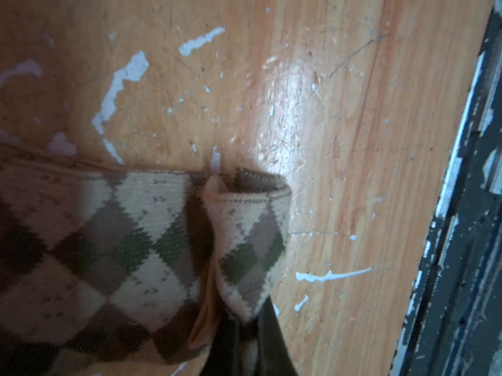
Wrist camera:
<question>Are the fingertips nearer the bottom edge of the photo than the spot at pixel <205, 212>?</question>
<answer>yes</answer>
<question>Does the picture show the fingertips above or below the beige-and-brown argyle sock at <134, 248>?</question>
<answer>below</answer>
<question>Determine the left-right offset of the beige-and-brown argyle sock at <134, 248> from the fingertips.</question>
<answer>left 41 millimeters</answer>
